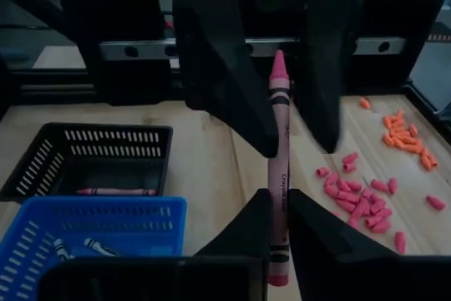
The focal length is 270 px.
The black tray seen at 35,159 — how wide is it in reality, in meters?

The black tray seen at 35,159 is roughly 0.081 m across.

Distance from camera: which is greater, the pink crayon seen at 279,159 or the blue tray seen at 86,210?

Of the two, the pink crayon seen at 279,159 and the blue tray seen at 86,210, the farther is the blue tray.

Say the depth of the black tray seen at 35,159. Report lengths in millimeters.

The depth of the black tray seen at 35,159 is 307 mm.

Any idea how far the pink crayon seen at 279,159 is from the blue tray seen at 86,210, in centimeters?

Measured point to point, the pink crayon seen at 279,159 and the blue tray seen at 86,210 are 25.8 cm apart.

